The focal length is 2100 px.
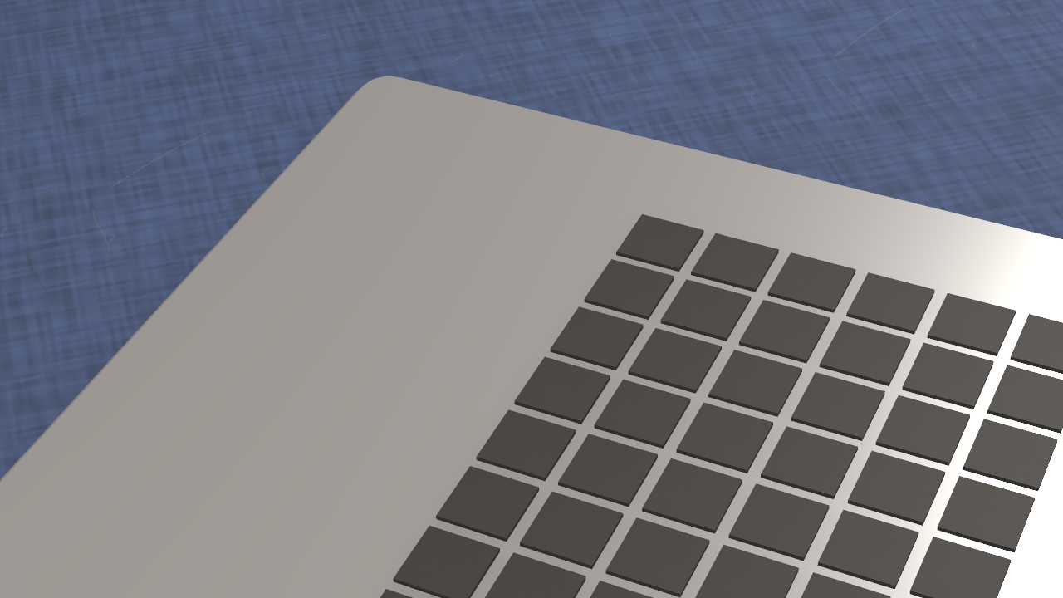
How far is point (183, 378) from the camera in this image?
46.9cm

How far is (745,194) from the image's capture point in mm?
517

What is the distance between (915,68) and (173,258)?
0.688 feet

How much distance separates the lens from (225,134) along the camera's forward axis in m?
0.562

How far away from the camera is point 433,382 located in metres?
0.466

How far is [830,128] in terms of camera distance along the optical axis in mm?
558

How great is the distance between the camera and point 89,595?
420 millimetres

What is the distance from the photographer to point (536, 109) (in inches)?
22.37

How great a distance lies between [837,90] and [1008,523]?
0.581ft

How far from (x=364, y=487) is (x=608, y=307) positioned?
0.078 metres

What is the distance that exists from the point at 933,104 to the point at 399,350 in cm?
17.7

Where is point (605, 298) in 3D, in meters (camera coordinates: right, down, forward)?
(0.017, 0.000, 0.486)

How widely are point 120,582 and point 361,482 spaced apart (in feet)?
0.178

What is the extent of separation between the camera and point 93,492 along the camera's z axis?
1.450 ft

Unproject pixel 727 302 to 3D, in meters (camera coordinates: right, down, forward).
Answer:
(0.045, 0.001, 0.484)

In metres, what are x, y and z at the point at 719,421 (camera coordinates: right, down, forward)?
(0.041, 0.026, 0.453)

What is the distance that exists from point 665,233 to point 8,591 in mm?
176

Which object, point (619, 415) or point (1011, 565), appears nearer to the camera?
point (1011, 565)

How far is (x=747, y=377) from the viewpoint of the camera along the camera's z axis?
18.26 inches

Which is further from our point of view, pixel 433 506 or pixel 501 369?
pixel 501 369

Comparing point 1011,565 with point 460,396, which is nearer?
point 1011,565
